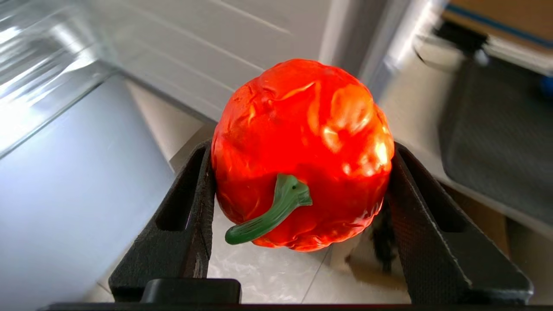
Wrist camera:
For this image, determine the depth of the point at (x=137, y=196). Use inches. 37.0
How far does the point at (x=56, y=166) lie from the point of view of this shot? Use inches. 24.8
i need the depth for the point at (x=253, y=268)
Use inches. 43.0
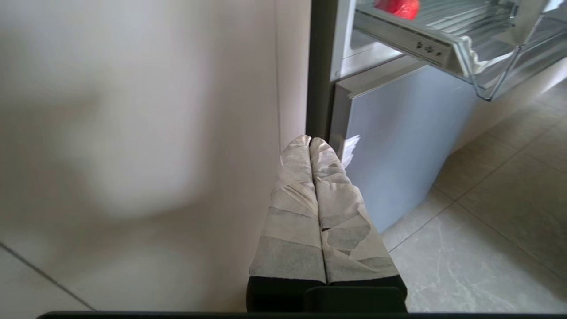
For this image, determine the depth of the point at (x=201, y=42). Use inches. 15.5
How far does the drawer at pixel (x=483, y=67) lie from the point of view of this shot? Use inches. 16.6
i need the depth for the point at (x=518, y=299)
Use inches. 39.3
